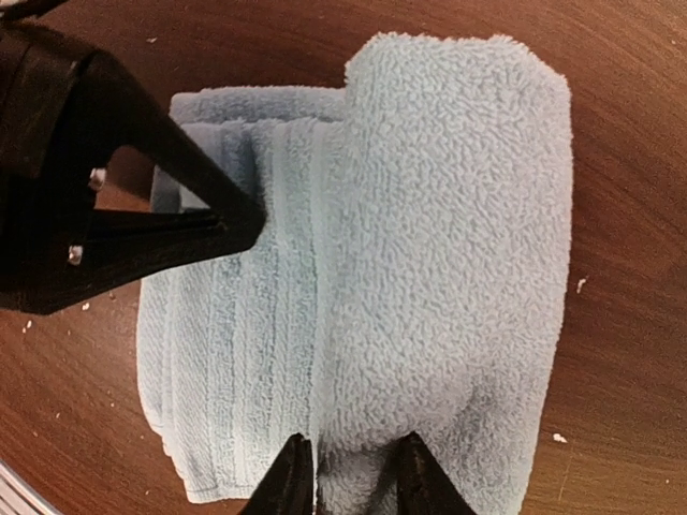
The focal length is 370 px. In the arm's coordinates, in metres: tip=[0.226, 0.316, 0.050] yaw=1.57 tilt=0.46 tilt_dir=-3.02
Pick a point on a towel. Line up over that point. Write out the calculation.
Towel: pixel (392, 305)
Where the gripper would land: (354, 450)
Gap right in the image ≈ 0.010 m
Gap up in the image ≈ 0.042 m
Image right, in the arm's axes = (cos(yaw), sin(yaw)) = (cos(1.57), sin(1.57)) = (0.001, 1.000)
Image up, in the arm's axes = (-sin(yaw), cos(yaw)) = (-1.000, 0.001)
Move = gap right × image right + gap up × image up = 0.010 × (0.001, 1.000) + 0.042 × (-1.000, 0.001) = (-0.042, 0.010) m
New position = tip + move = (0.226, 0.316) + (-0.042, 0.010) = (0.184, 0.326) m
Distance to move = √((-0.042)² + 0.010²) = 0.043 m
Lined up to begin with (within 0.02 m)? 0.043 ≥ 0.02, so no
